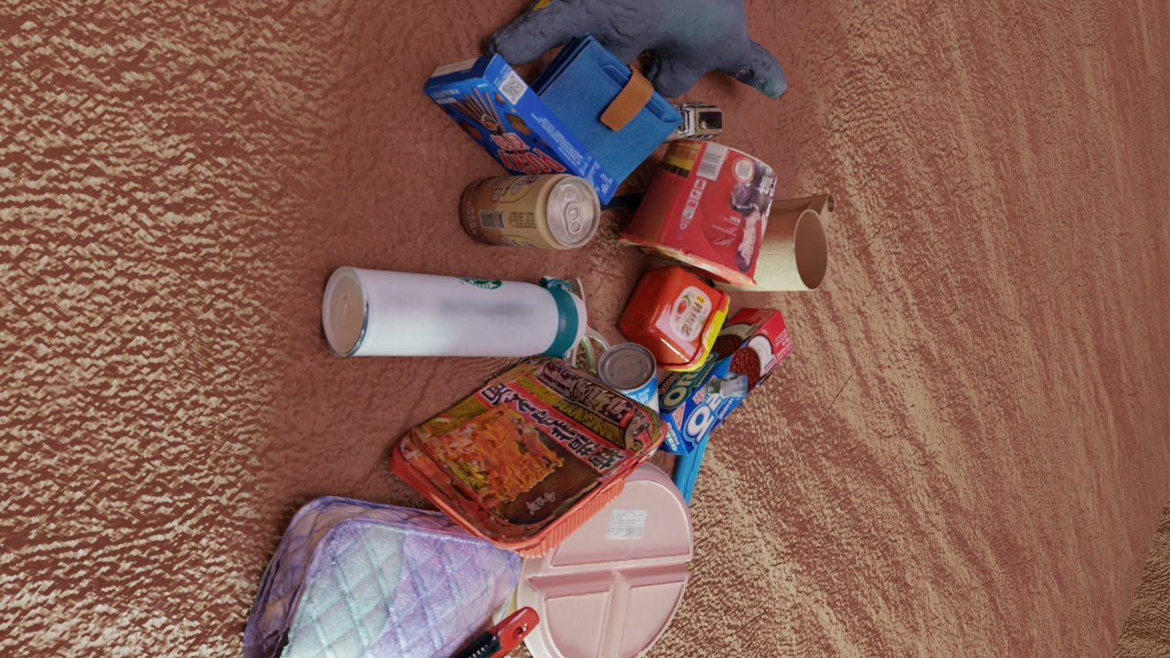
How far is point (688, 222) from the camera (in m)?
0.747
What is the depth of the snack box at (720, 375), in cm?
91.5
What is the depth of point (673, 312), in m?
0.803
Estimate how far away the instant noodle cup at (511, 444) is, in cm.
69.2
